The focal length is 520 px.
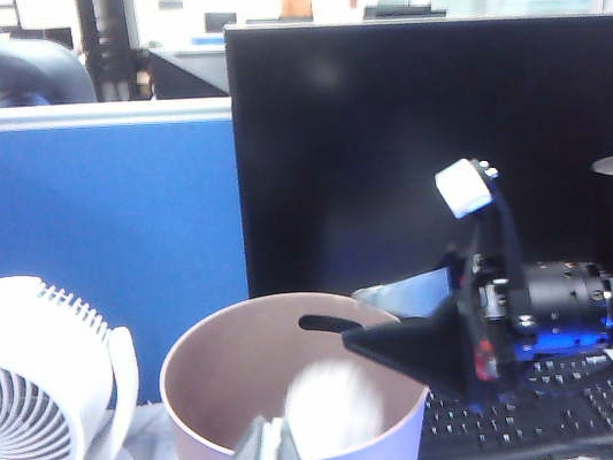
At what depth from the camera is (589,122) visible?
582 millimetres

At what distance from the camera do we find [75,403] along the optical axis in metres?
0.504

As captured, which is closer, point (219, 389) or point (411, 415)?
point (411, 415)

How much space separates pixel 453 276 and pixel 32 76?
81.8 centimetres

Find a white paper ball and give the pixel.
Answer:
(335, 405)

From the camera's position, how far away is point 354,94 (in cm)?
53.6

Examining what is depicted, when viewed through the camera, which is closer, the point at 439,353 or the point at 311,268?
the point at 439,353

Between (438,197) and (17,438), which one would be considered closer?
(17,438)

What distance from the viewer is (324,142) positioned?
1.820 feet

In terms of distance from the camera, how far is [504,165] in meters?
0.592

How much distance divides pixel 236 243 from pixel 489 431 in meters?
0.414

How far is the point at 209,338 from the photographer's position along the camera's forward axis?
0.470 m

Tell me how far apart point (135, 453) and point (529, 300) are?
24.61 inches

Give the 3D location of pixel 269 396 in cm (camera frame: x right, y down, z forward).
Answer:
(-3.6, 16.2, 51.5)

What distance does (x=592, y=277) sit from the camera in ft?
1.041

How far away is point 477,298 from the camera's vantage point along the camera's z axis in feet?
1.099

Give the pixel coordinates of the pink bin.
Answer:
[186, 370]

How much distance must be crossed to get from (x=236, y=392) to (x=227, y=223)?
299mm

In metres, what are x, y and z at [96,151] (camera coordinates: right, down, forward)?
(-0.275, -0.103, 0.690)
